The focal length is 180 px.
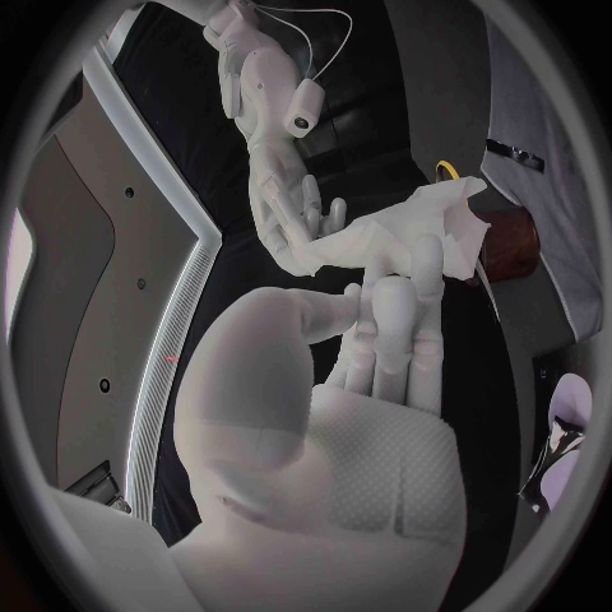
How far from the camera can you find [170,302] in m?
0.92

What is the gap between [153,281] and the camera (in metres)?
0.83

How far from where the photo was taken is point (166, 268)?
2.988 ft

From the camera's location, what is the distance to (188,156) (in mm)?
890

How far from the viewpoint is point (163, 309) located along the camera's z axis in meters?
0.89

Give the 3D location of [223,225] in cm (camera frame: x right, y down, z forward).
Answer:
(-71.2, -56.0, 131.0)

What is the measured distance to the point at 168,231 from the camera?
0.92 meters

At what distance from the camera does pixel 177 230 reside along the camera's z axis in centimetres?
98.0

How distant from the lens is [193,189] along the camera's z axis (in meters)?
1.07

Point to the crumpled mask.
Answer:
[408,230]
